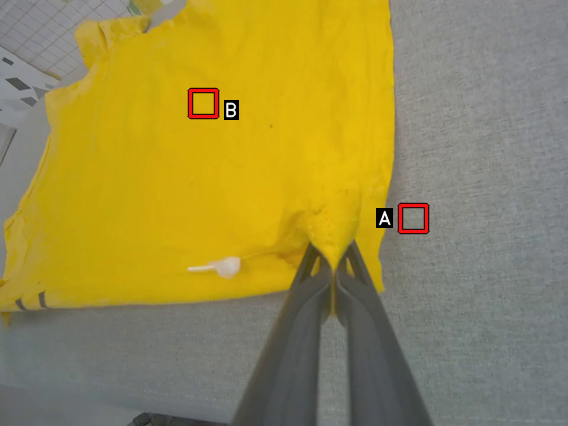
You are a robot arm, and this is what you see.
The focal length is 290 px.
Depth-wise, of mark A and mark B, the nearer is mark A.
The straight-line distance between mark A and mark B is 19 centimetres.
